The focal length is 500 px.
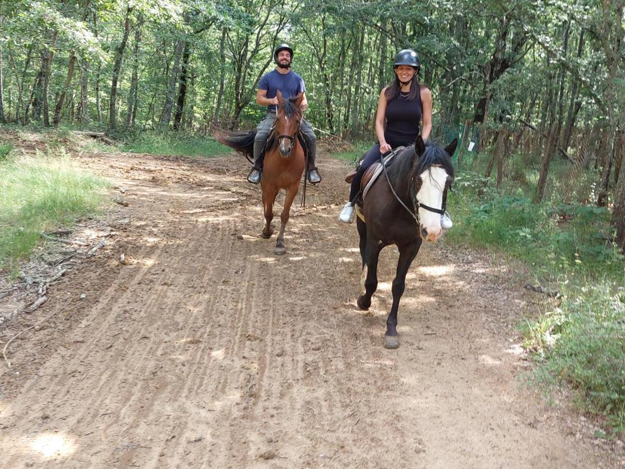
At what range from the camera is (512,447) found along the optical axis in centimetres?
353

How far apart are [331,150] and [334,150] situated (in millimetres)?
111

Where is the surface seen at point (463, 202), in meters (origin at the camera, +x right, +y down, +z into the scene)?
(3.12, -0.67, 10.15)

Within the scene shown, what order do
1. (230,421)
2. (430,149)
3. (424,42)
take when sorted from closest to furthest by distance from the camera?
(230,421), (430,149), (424,42)

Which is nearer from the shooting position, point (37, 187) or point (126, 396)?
point (126, 396)

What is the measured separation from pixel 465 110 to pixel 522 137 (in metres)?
2.19

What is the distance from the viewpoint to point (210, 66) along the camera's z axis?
86.7 feet

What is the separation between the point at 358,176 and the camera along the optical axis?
6.19 m

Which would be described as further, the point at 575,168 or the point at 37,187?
the point at 575,168

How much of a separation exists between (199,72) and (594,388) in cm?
2721

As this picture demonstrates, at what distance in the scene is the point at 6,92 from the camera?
34.8 meters

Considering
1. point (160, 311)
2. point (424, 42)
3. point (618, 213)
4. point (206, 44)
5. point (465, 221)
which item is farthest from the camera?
point (206, 44)

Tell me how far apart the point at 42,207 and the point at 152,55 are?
21446 millimetres

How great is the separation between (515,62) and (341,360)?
11199 mm

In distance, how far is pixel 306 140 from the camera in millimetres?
8096

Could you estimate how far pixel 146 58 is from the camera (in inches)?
1059

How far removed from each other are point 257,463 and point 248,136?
6811mm

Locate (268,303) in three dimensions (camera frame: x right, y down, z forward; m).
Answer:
(-0.49, 0.76, 5.76)

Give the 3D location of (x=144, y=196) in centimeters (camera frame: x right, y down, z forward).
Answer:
(-339, -79, 1031)

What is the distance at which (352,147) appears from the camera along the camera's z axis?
933 inches

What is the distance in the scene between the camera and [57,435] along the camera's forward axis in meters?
3.43

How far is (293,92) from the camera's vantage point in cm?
788
